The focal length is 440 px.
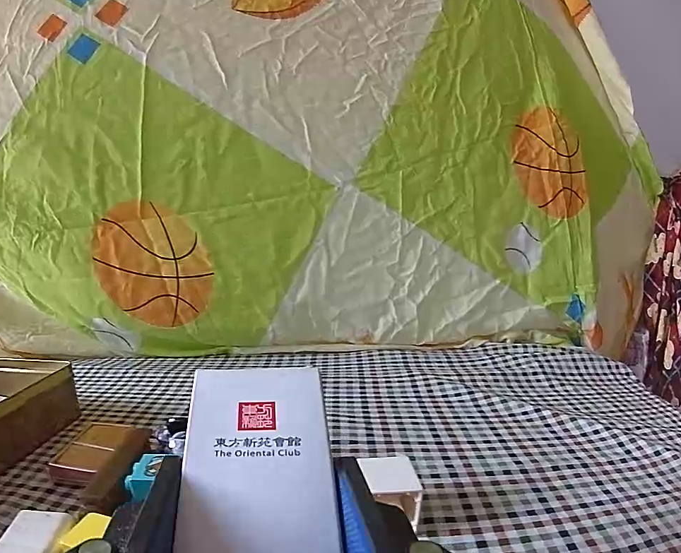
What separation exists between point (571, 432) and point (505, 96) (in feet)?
1.447

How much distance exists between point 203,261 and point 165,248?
4.9 centimetres

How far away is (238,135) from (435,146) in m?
0.244

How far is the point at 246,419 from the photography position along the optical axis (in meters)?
0.115

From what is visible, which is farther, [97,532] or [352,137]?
[352,137]

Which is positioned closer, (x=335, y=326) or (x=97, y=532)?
(x=97, y=532)

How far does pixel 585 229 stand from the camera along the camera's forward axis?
0.561 m

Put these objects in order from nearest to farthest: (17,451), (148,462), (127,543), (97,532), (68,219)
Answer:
(127,543) < (97,532) < (148,462) < (17,451) < (68,219)

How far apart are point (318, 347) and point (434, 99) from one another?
35.9cm

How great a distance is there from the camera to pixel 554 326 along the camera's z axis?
22.41 inches

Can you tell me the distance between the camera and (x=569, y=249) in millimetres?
563

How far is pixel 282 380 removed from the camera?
12.9 cm

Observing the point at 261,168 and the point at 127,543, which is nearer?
the point at 127,543

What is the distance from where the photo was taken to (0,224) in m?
0.449

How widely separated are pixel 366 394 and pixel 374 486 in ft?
0.698

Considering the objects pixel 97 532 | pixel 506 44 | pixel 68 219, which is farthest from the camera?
pixel 506 44

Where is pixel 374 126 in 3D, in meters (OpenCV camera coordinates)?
(0.047, -0.188, 0.521)

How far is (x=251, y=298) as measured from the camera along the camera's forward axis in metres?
0.514

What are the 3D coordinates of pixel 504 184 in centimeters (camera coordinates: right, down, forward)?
(22.3, -12.9, 55.2)

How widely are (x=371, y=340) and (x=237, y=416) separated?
43.9 cm

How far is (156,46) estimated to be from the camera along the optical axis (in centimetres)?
46.8

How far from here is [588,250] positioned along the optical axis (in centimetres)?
56.1

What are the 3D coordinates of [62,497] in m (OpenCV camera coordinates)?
(-0.176, 0.138, 0.209)
